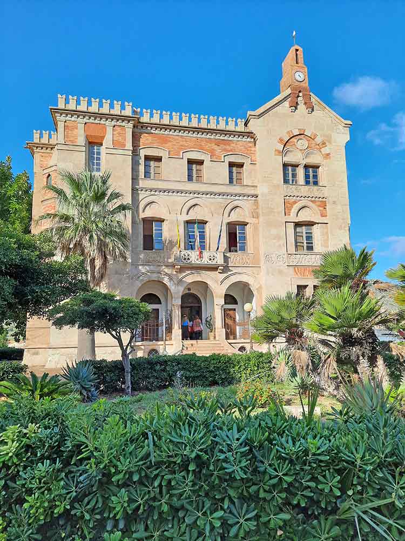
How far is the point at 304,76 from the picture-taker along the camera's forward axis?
25797mm

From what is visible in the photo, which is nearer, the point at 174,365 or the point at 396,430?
the point at 396,430

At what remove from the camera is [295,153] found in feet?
81.8

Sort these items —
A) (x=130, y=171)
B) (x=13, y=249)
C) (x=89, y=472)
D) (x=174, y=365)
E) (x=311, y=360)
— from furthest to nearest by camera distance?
(x=130, y=171) → (x=174, y=365) → (x=311, y=360) → (x=13, y=249) → (x=89, y=472)

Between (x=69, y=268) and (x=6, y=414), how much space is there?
740cm

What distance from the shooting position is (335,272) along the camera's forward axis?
383 inches

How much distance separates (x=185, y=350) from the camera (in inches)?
826

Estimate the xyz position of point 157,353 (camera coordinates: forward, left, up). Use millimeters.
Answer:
(20562, 2480, -4529)

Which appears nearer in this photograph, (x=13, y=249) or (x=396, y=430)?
(x=396, y=430)

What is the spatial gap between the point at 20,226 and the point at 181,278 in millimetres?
11280

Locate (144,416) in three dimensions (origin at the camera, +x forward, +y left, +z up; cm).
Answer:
(318, 49, -124)

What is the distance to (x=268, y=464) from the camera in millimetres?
2662

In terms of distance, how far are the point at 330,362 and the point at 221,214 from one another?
16.4 metres

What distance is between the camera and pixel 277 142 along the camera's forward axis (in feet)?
80.7

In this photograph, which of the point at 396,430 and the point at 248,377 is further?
the point at 248,377

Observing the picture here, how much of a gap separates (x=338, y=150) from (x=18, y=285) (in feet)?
76.5

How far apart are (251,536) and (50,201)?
22.3 m

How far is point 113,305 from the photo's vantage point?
36.4 ft

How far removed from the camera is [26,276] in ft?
29.2

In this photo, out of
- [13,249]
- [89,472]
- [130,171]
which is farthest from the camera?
[130,171]

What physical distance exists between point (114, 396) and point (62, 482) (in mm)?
10257

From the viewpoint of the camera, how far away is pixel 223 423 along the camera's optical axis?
2973 mm

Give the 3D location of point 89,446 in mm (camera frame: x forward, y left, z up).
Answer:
(2729, 822, -1279)
